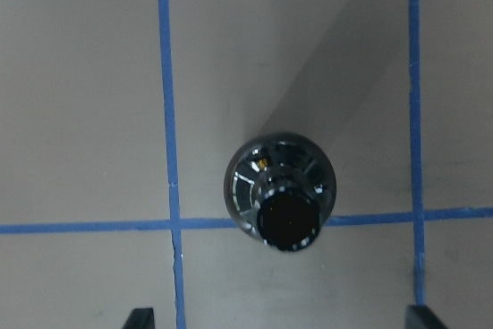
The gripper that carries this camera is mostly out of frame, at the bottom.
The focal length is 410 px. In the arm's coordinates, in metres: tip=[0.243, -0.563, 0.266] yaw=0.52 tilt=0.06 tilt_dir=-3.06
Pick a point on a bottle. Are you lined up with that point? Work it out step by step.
Bottle: at (279, 189)
Going straight down, the gripper lands at: (272, 205)
Offset right in the image ≈ 0.002 m
Offset up in the image ≈ 0.042 m
Image right, in the arm's axes = (cos(yaw), sin(yaw)) = (cos(0.52), sin(0.52)) = (0.868, 0.497)
Image up, in the arm's axes = (-sin(yaw), cos(yaw)) = (-0.497, 0.868)
Move = offset right × image right + offset up × image up = 0.002 × (0.868, 0.497) + 0.042 × (-0.497, 0.868) = (-0.019, 0.037) m
Goal = tip + move = (0.243, -0.563) + (-0.019, 0.037) = (0.224, -0.526) m
Distance to move = √((-0.019)² + 0.037²) = 0.042 m
Lined up (within 0.02 m)? 0.042 ≥ 0.02, so no
